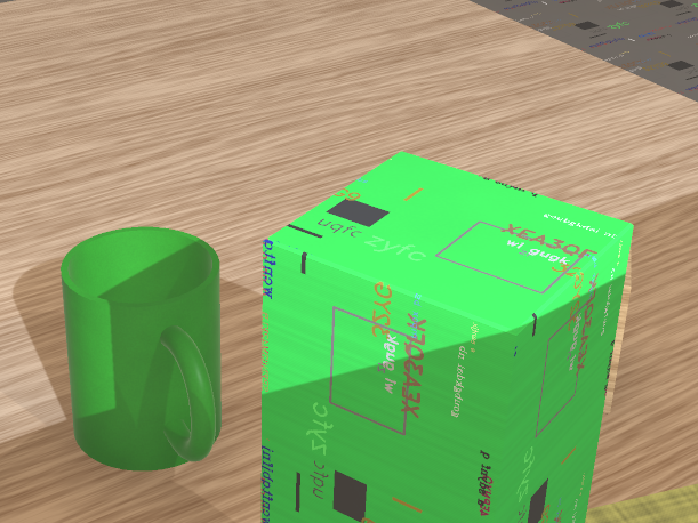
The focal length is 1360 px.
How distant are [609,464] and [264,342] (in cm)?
28.2

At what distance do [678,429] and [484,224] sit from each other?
0.30 metres

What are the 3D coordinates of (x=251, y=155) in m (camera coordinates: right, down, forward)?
(-0.061, -0.067, 0.852)

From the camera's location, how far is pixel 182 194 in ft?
2.64

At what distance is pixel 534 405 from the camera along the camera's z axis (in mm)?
339

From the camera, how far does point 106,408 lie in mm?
567

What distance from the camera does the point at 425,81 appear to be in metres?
0.97

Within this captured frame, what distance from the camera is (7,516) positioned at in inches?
21.77

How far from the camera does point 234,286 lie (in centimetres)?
71.6

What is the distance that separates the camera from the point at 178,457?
1.915 feet

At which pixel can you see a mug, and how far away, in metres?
(144, 347), 0.550 metres

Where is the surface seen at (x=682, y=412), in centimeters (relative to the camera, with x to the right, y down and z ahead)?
(15.5, 7.0, 63.4)

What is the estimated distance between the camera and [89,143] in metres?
0.86
